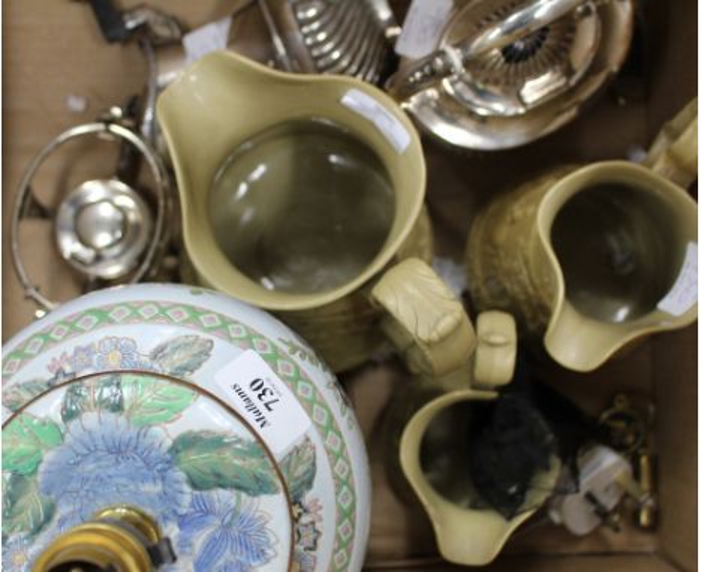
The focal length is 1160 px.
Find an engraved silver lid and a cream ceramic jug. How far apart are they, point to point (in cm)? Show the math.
Engraved silver lid: at (104, 228), depth ≈ 68.1 cm
Cream ceramic jug: at (385, 143), depth ≈ 57.5 cm
Gap across the image ≈ 16.6 cm
Depth gap = 68.1 − 57.5 = 10.6 cm
Total distance = √(gap across the image² + depth gap²) = √(16.6² + 10.6²) = 19.7 cm
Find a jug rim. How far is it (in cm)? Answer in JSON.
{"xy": [205, 237], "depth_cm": 57.5}
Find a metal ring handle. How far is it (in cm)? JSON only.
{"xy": [38, 163], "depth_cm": 65.2}
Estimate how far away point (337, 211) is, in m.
0.653
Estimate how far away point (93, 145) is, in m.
0.705
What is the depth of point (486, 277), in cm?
64.9
